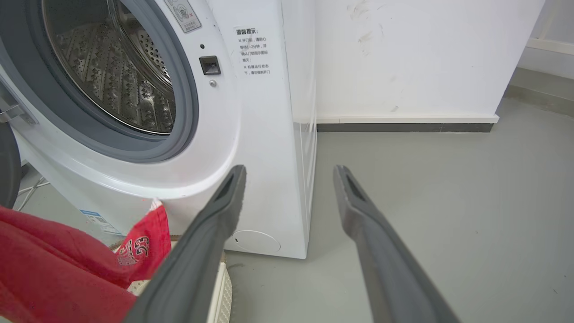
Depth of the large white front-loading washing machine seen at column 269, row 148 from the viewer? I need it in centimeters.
32

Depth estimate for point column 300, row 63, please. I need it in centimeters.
34

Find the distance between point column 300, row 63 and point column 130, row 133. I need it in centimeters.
39

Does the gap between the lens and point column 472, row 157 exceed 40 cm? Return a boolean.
true

